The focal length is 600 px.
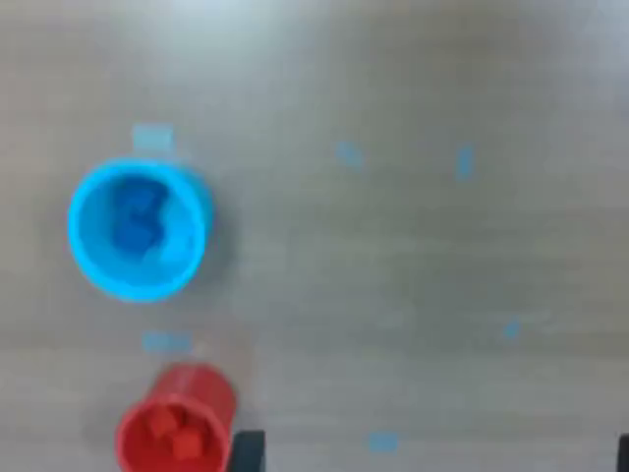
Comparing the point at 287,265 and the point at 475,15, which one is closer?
the point at 475,15

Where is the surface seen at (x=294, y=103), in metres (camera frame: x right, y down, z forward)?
(-0.015, -0.107, 0.478)

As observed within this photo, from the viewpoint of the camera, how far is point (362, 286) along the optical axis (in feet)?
1.713

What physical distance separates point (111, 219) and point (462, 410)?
13.89 inches

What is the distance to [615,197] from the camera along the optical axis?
493mm

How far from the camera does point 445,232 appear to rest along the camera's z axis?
1.660 ft

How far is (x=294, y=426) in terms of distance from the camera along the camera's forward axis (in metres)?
0.565

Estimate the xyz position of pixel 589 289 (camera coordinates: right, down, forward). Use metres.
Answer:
(0.235, 0.044, 0.517)

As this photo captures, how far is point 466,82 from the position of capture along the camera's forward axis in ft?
1.539

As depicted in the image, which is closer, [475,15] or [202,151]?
[475,15]

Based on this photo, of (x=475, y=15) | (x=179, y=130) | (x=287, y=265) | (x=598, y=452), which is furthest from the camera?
(x=598, y=452)

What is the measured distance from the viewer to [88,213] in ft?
1.474

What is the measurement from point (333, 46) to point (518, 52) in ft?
0.461

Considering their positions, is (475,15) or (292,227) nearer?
(475,15)

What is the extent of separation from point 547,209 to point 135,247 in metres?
0.341

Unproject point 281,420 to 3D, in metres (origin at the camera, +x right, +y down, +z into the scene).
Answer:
(-0.030, 0.171, 0.564)

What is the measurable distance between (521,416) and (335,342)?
18.5 centimetres

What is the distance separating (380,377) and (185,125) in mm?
280

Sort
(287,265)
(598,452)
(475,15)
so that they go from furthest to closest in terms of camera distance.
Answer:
(598,452) → (287,265) → (475,15)

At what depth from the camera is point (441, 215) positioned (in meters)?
0.502

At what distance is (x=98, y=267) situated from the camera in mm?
453

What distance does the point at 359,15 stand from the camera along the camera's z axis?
456 mm

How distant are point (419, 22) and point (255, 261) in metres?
0.233
